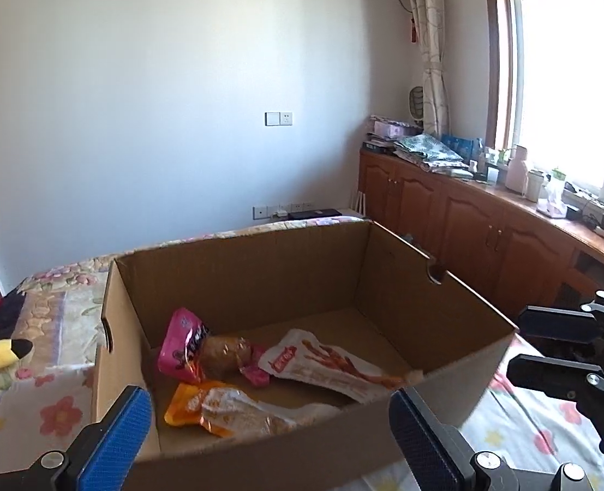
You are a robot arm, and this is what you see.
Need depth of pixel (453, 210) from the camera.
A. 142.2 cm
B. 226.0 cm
A.
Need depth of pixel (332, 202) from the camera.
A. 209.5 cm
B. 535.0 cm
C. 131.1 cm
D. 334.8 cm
A.
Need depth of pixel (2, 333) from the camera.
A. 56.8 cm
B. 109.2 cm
A.
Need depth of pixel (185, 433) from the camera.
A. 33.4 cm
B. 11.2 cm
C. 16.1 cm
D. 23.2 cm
D.
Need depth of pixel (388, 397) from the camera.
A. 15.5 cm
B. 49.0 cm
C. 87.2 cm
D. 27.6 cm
A.
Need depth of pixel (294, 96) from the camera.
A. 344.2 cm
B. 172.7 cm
B.
